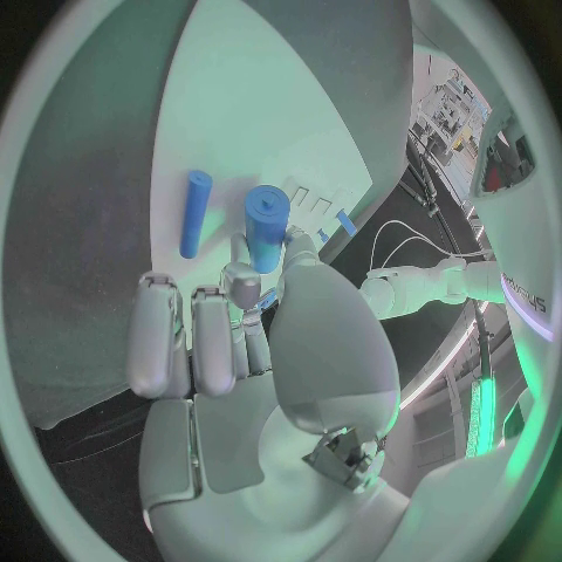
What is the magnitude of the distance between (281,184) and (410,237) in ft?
2.544

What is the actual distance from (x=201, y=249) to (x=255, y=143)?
0.270 feet

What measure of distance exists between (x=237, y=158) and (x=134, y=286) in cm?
11.6

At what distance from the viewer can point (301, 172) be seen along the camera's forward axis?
138 millimetres

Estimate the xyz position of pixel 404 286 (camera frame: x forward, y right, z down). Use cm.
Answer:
(32.5, 33.1, 1.2)

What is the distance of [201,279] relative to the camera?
0.157 meters

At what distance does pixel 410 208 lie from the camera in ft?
1.763

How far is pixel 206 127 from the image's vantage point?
0.063m

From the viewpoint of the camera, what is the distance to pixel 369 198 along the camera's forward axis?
0.378 m

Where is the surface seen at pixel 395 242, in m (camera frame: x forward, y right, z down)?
(0.613, 0.566, -0.142)

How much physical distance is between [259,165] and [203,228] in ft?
0.189

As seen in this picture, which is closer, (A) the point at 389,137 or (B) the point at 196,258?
(B) the point at 196,258

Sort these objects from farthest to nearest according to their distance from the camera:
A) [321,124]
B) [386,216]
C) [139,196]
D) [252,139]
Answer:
[386,216] → [321,124] → [252,139] → [139,196]

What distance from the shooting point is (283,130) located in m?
0.093

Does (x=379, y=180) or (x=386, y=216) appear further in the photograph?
(x=386, y=216)

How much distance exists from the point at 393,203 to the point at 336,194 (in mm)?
604

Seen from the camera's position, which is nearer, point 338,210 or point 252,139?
point 252,139

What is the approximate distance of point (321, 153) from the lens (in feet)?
0.441

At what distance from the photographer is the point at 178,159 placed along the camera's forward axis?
65mm

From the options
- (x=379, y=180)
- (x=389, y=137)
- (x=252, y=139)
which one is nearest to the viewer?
(x=252, y=139)

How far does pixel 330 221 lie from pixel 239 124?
0.819ft

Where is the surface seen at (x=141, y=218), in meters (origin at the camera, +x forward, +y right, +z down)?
(0.073, -0.083, -0.031)

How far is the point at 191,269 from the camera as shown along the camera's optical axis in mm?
136
